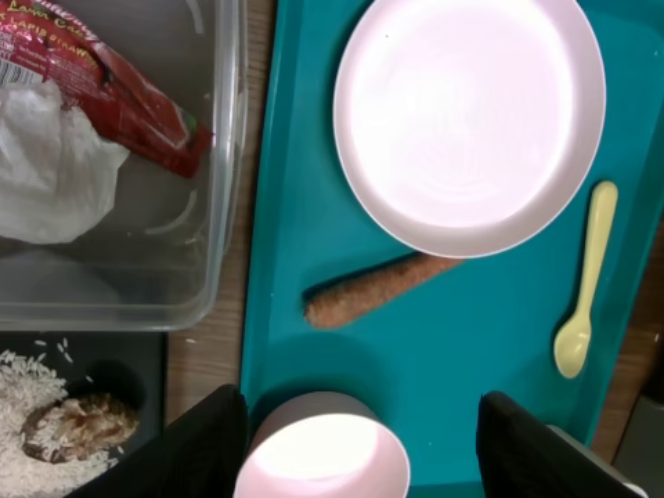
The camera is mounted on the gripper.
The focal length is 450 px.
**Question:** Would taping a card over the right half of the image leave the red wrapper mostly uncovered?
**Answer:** Yes

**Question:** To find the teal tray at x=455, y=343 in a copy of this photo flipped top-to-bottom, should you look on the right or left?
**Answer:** Right

